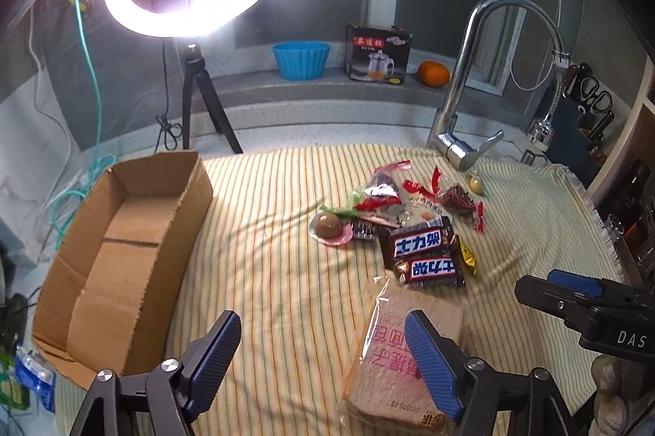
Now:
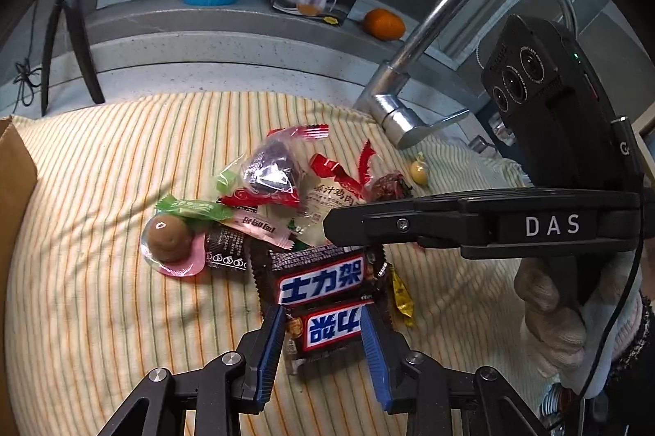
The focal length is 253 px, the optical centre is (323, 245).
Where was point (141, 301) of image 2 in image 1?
[311, 258]
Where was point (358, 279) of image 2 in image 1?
[438, 242]
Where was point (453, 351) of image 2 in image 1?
[513, 302]
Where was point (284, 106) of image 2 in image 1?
[379, 152]
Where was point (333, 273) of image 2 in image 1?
[423, 238]
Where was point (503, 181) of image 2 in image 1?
[554, 184]
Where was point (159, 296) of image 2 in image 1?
[323, 256]
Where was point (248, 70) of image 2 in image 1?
[345, 128]
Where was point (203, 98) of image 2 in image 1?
[325, 150]
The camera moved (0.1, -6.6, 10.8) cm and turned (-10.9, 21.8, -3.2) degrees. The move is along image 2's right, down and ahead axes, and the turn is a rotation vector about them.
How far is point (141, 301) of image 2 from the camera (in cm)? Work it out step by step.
Match in image 1: (311, 258)
Lens distortion: too large to triangulate
Depth ≈ 11.1 cm
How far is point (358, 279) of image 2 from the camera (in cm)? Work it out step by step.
Match in image 1: (438, 242)
Lens distortion: too large to triangulate
Depth ≈ 14.8 cm
